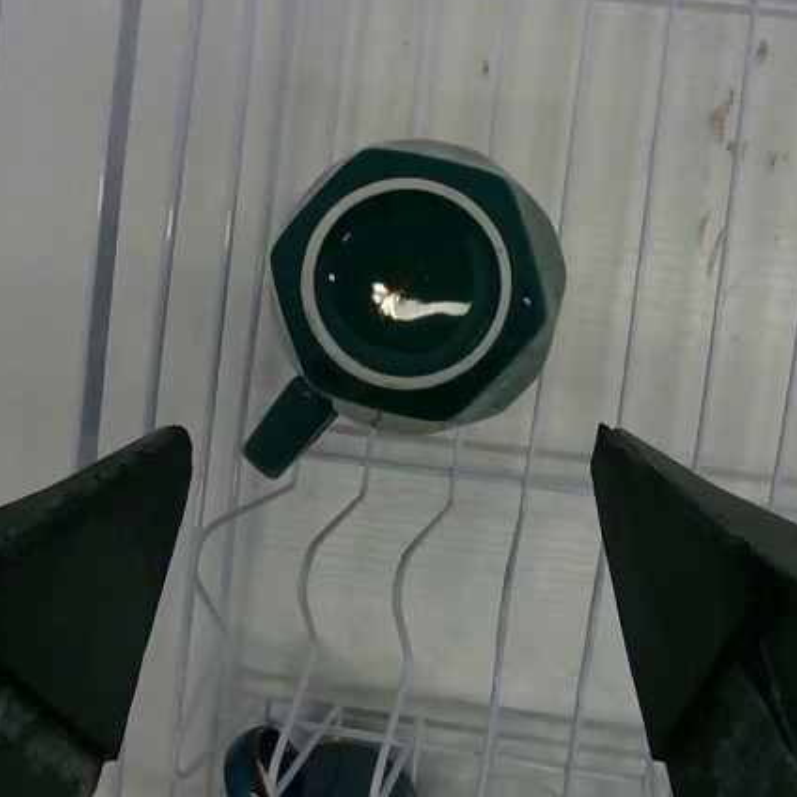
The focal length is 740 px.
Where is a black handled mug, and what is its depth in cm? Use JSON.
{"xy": [420, 275], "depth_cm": 16.2}
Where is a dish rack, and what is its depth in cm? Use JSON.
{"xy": [749, 102], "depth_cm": 28.4}
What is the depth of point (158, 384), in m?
0.305
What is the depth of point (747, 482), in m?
0.293
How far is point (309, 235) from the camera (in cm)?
16.6
